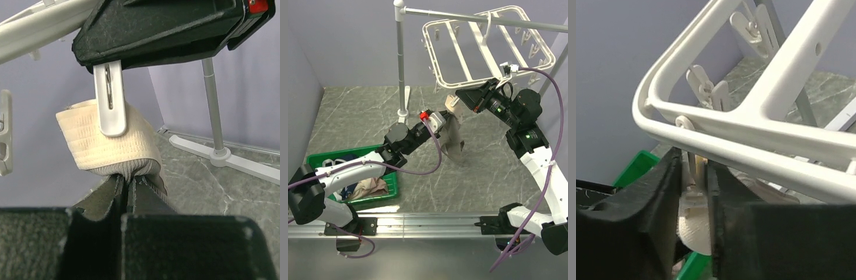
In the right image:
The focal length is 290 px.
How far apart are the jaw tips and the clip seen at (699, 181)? About 23 mm.
